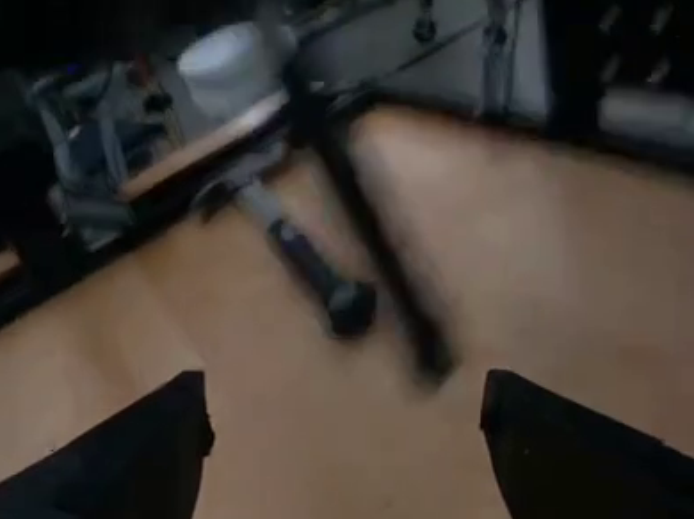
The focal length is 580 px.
* **forward gap from the gripper tips along the tool axis to the black grip at (326, 288):** 24.7 centimeters
